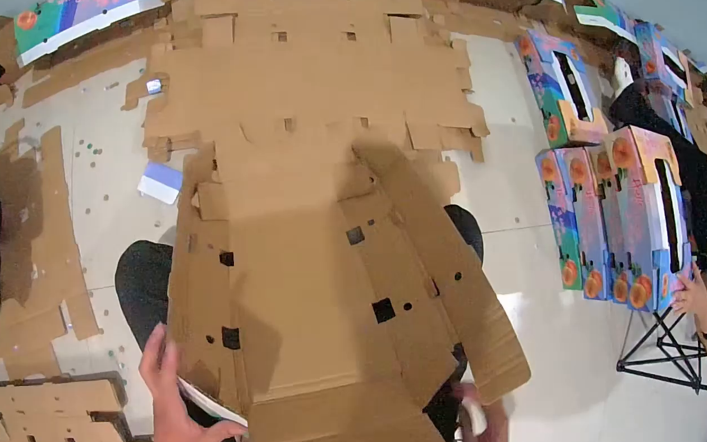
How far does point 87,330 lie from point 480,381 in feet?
2.837

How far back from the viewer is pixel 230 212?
2.273ft

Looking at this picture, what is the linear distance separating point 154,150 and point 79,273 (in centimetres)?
36.7

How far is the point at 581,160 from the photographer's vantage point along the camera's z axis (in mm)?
788

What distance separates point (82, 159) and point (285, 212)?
58.8cm

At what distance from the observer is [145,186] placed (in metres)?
0.718

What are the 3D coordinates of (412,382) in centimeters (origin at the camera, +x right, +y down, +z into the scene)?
(8.8, 22.0, 44.0)

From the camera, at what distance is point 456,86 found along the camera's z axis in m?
0.858

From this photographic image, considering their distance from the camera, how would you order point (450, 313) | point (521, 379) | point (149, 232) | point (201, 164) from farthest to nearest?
point (149, 232)
point (201, 164)
point (450, 313)
point (521, 379)

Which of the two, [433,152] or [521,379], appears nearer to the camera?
[521,379]

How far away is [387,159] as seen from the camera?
30.98 inches

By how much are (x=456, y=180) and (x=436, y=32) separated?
1.454 feet

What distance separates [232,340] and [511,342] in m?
0.412

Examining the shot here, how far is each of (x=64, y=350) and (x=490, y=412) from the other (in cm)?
97.4

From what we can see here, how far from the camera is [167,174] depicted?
2.405 ft

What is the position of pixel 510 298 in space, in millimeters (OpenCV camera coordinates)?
(487, 220, 960)

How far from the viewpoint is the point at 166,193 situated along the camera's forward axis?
0.724m

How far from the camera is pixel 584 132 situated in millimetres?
909

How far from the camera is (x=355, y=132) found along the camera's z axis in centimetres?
78.3

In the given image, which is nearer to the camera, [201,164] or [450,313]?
[450,313]

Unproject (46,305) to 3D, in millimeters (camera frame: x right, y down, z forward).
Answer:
(-810, 199, 625)

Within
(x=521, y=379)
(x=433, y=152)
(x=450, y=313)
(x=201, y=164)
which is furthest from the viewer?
(x=433, y=152)

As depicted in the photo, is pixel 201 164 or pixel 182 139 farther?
pixel 182 139
